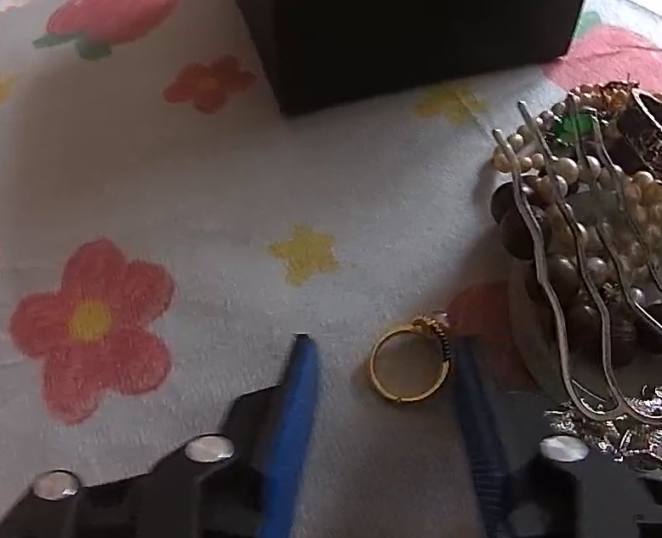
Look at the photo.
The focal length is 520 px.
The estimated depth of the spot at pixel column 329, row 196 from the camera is 16 cm.
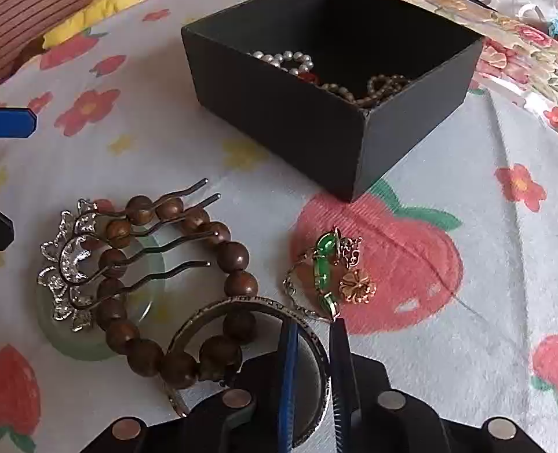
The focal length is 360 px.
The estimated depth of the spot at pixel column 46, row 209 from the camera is 18 cm.
